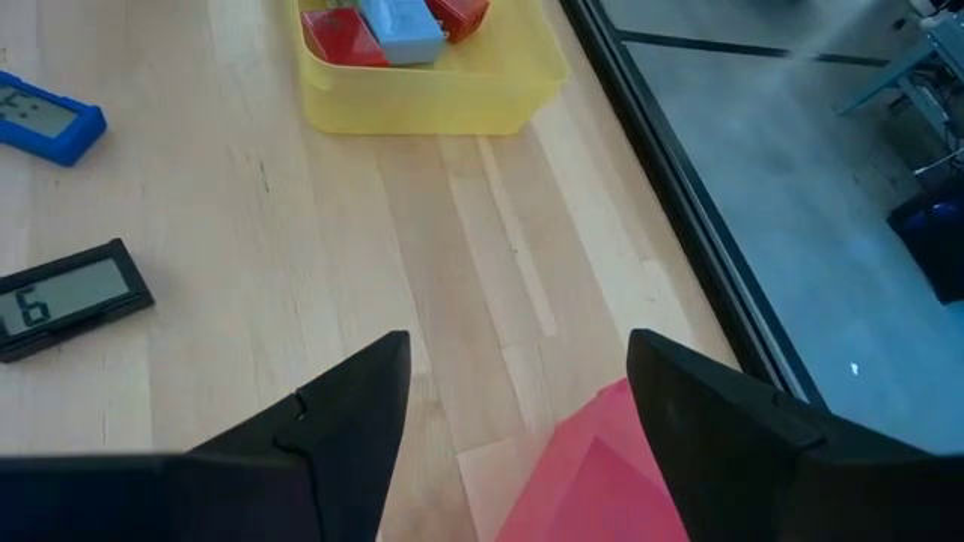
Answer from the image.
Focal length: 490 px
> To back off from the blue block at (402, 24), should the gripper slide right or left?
Right.
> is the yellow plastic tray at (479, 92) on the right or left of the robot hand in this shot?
Left.
